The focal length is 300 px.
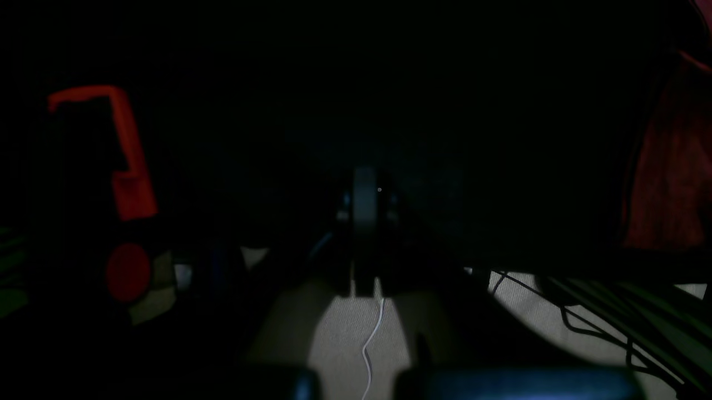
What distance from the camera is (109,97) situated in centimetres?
12.1

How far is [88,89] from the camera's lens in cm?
12.1

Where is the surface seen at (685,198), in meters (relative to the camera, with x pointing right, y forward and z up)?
(0.150, 0.137, 0.002)

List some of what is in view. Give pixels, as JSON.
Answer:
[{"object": "pale floor", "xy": [356, 333]}]

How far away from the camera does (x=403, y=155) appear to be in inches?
5.33

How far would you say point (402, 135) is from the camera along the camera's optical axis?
0.133 m

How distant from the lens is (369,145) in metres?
0.133

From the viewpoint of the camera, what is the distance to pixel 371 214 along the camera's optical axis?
0.312 feet

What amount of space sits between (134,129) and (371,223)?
0.112 m

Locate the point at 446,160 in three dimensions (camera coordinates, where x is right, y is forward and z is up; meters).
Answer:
(0.038, 0.137, 0.019)

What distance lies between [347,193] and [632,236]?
0.144 m

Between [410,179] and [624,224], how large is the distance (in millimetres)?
104

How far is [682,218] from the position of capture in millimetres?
139

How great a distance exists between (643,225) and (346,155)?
0.144 meters

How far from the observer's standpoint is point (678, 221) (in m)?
0.140
